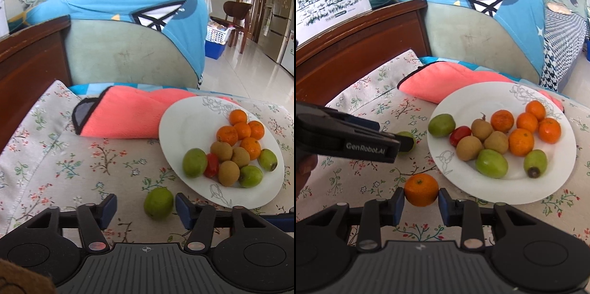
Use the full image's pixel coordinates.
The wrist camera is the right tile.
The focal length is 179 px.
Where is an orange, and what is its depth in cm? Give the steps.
Pixel: (421, 189)
Edges: (418, 173), (424, 206)
Apparent size = sqrt((424 - 418)^2 + (206 - 173)^2) = 34 px
Actual size ≈ 2.7 cm
Depth = focal length * actual size / apparent size = 179 * 2.7 / 34 = 14.2 cm
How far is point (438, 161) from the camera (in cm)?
20.5
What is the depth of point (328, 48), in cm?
29.3
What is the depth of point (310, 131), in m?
0.10
